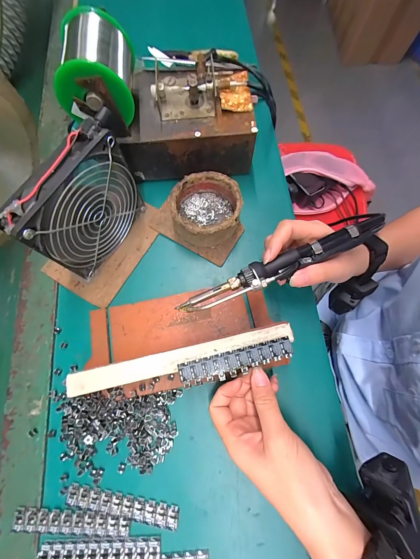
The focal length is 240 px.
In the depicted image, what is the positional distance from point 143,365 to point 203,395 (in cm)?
7.1

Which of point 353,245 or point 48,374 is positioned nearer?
point 353,245

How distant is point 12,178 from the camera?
0.936 ft

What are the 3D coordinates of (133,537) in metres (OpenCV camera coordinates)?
(-0.070, 0.238, 0.223)

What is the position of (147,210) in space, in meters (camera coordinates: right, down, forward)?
(-0.083, -0.091, 0.319)

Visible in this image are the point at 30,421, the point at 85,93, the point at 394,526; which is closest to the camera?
the point at 394,526

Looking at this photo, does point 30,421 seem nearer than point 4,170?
Yes

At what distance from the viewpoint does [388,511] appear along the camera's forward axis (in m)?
0.175

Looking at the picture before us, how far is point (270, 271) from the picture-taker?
0.227 meters

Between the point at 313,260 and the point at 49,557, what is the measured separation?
362mm

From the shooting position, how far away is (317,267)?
0.224m

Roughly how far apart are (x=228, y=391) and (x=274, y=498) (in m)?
0.080

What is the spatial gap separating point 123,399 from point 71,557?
0.136 meters

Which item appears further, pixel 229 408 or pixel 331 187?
pixel 331 187

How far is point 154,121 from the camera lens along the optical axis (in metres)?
0.275

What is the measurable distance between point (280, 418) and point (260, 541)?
0.429 feet

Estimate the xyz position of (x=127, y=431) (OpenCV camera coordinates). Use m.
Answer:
(-0.083, 0.154, 0.244)

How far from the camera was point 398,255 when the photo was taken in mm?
308

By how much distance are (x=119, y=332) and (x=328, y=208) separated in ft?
1.900

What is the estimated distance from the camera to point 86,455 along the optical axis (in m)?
0.240

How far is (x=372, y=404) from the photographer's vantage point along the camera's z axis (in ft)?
1.036

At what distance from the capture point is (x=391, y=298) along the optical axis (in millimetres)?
322

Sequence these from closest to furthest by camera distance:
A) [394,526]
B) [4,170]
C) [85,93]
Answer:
[394,526] → [85,93] → [4,170]
